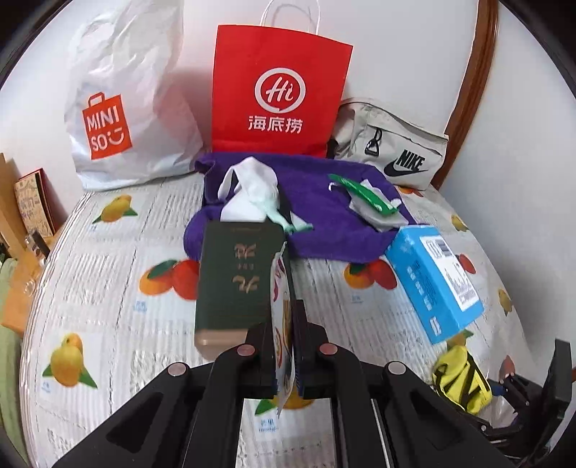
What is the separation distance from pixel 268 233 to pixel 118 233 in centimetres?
21.9

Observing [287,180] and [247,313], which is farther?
[287,180]

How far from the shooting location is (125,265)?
0.218 metres

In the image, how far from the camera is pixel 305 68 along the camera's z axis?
0.272 meters

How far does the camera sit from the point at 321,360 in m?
0.076

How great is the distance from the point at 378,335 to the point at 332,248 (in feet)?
0.386

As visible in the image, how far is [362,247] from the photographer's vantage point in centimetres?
26.8

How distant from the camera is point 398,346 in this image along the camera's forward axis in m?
0.214

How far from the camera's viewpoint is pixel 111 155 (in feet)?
0.764

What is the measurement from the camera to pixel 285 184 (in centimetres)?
37.2

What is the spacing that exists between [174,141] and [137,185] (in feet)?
0.349

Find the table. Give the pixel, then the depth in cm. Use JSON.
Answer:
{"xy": [108, 295], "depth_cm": 18.9}

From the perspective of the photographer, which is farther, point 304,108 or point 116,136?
point 304,108

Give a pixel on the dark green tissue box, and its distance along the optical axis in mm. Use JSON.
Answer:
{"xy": [238, 274], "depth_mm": 172}

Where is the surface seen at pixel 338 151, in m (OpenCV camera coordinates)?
(0.121, -0.221, 0.447)

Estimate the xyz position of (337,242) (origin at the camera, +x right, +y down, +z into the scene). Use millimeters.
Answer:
(63, -9, 260)

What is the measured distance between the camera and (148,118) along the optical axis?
219 mm

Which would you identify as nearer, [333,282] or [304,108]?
[333,282]

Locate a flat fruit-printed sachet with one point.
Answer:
(284, 317)

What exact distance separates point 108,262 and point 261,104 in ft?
1.099
